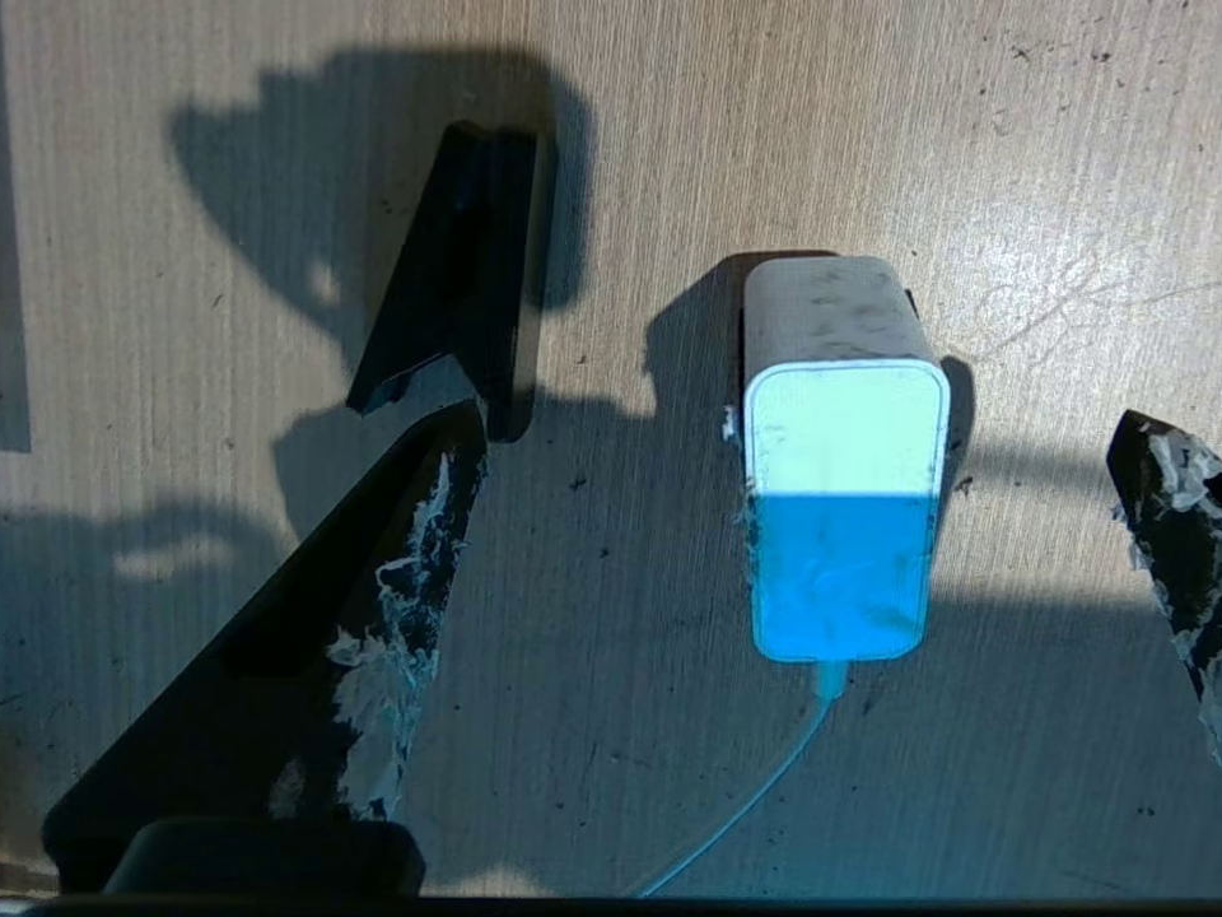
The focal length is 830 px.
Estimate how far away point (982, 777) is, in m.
0.199
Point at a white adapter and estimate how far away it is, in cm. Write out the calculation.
Position in the image: (844, 377)
Opposite edges: (745, 459), (942, 459)
Size in pixels = 942 - 745 = 197 px
Physical size ~ 2.7 cm
Depth = focal length * physical size / size in pixels = 830 * 2.7 / 197 = 11.4 cm
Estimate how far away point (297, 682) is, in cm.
7.5
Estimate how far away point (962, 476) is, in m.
0.180
